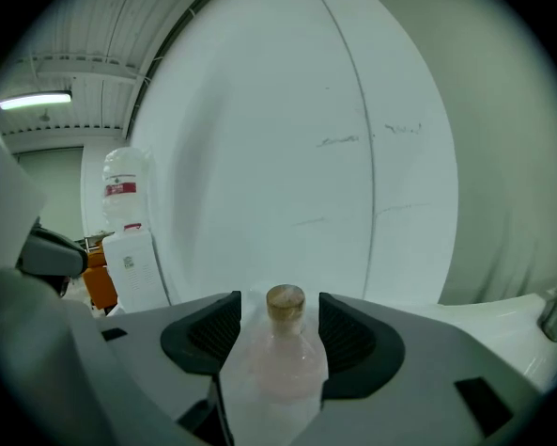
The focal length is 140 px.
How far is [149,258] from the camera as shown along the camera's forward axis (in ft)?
2.073

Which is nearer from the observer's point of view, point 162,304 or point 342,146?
point 342,146

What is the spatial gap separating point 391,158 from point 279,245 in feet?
0.564

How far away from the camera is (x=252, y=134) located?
20.2 cm

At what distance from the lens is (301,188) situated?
17.2cm

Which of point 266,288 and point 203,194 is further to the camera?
point 203,194

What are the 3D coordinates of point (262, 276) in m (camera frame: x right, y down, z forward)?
(-0.027, 0.089, 0.227)

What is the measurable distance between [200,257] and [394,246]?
0.400m

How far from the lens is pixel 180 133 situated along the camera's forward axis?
351 millimetres

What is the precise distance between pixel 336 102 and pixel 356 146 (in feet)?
0.205

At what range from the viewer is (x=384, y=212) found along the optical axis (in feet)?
0.412

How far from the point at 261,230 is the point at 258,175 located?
3.25 inches

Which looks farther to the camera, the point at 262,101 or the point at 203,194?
the point at 203,194

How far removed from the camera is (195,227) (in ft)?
1.097

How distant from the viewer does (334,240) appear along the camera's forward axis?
158 mm

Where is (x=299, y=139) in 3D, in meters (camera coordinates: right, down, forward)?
(0.026, -0.105, 0.164)

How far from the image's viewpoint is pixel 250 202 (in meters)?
0.220
